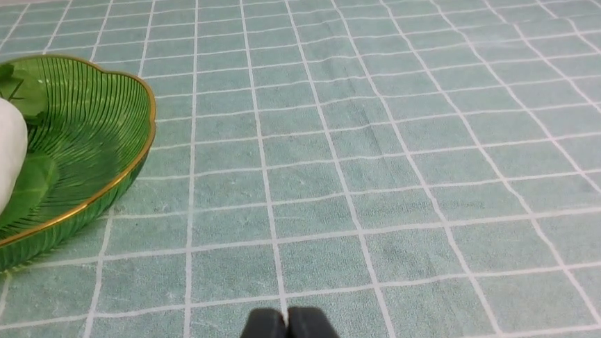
> Give me the depth of the green plate located at <99, 139>.
18 inches.
> whats closer to the camera the spot at <360, 315> or the spot at <567, 21>
The spot at <360, 315>.
> Say the depth of the spot at <126, 316>.
12 inches.
> Of the spot at <539, 32> and the spot at <201, 118>, which lies nearer to the camera?
The spot at <201, 118>.
> How far away from the viewer does the spot at <511, 244> sit?
14 inches.
> In this picture, how far from the camera is the spot at <451, 237>?
14 inches.
